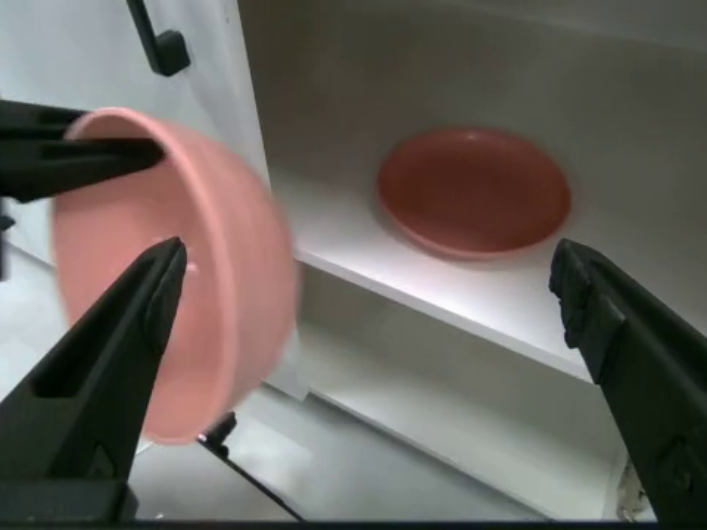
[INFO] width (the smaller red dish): 0.162 metres
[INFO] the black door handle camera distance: 0.263 metres
